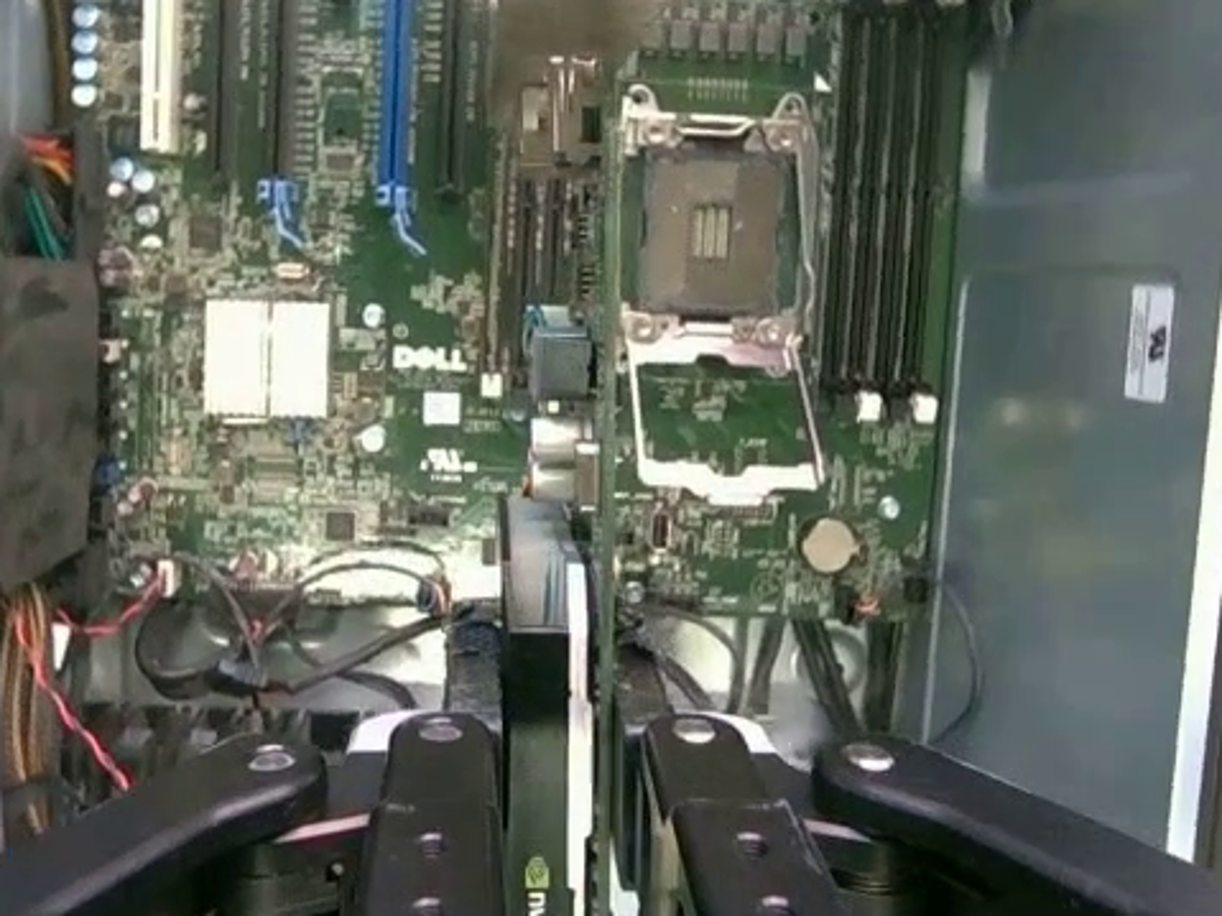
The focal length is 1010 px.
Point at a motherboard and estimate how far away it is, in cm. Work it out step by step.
Pixel: (641, 292)
Endpoints: (104, 151), (953, 187)
Apparent size = √((953 - 104)² + (187 - 151)²) = 850 px
True size ≈ 30.7 cm
Distance = focal length × true size / apparent size = 1010 × 30.7 / 850 = 36.5 cm
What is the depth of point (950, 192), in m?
0.367
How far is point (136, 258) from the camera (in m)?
0.361
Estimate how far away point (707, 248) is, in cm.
36.5
